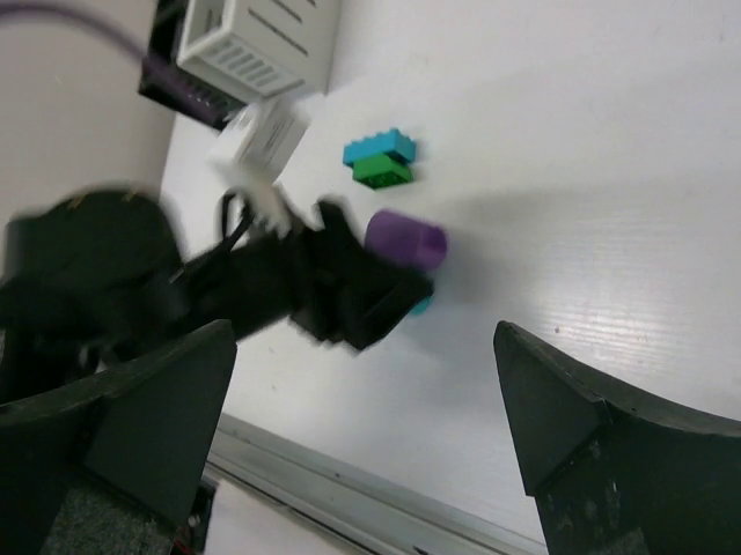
In the gripper's forward direction, the gap from the tips to the teal-on-green lego at column 391, row 143 measures 26.1 cm.
The lateral move that lines the hand up with the teal-on-green lego at column 391, row 143 is 1.4 cm to the right.
